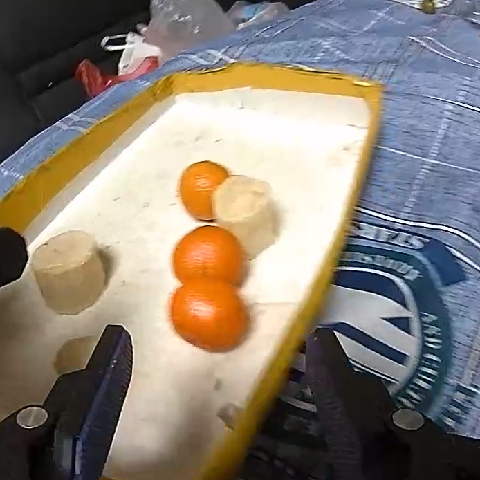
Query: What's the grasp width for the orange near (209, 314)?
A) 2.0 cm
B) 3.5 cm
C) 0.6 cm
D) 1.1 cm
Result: B) 3.5 cm
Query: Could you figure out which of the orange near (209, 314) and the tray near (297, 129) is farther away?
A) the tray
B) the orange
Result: A) the tray
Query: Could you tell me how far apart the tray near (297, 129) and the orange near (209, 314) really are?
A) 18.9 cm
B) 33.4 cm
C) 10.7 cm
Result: A) 18.9 cm
